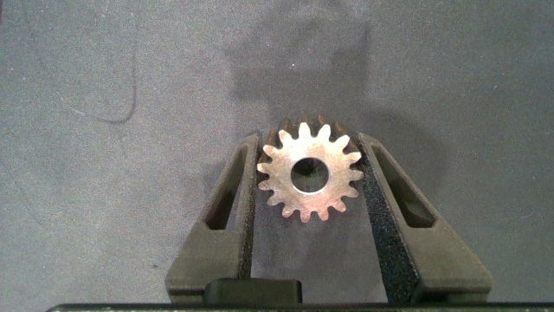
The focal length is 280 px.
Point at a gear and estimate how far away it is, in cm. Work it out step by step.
Pixel: (303, 151)
Endpoints: (268, 174), (356, 169)
Size in the image = √((356 - 268)² + (174 - 169)²) = 88 px
True size ≈ 3.5 cm
Depth = focal length · true size / size in the image = 280 · 3.5 / 88 = 11.1 cm
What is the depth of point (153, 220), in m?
0.152
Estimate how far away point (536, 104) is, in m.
0.121
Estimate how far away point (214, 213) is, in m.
0.082
